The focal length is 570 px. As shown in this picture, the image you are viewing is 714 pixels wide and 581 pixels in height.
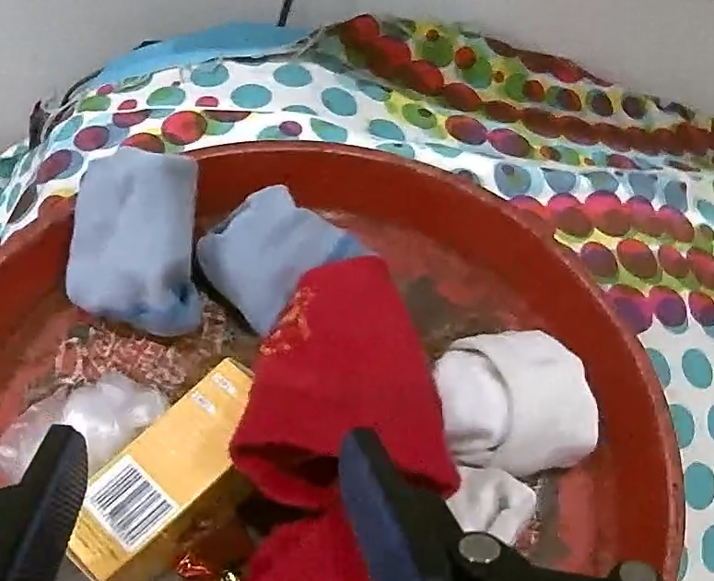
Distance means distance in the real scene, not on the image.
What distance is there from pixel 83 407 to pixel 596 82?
420 mm

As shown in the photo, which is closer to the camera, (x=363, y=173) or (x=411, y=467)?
(x=411, y=467)

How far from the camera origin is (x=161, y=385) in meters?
0.236

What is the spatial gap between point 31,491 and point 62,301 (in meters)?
0.195

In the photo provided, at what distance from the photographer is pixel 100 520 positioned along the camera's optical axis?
153 millimetres

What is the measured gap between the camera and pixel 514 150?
1.177ft

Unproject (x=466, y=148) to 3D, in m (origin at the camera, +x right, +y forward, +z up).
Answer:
(0.073, 0.350, 0.088)

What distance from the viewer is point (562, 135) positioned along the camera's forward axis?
0.378 m

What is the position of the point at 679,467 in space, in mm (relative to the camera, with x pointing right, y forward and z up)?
(139, 201, -71)

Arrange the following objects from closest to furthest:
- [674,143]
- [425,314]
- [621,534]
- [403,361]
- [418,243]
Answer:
[403,361], [621,534], [425,314], [418,243], [674,143]

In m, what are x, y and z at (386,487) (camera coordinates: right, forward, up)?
(0.006, 0.096, -0.034)

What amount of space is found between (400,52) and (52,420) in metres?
0.322

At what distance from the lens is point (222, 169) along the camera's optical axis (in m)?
0.278

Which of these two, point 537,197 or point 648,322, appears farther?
point 537,197

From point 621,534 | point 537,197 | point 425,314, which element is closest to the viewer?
point 621,534

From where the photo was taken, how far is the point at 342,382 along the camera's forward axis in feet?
0.583

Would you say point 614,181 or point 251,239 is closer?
point 251,239

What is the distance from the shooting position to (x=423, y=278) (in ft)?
0.947

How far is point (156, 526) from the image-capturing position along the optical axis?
6.13 inches

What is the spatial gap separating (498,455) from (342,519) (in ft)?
0.235

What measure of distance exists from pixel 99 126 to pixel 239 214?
13.7 centimetres

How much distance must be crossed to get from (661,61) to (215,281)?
39.5 cm

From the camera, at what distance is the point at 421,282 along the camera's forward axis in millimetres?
287
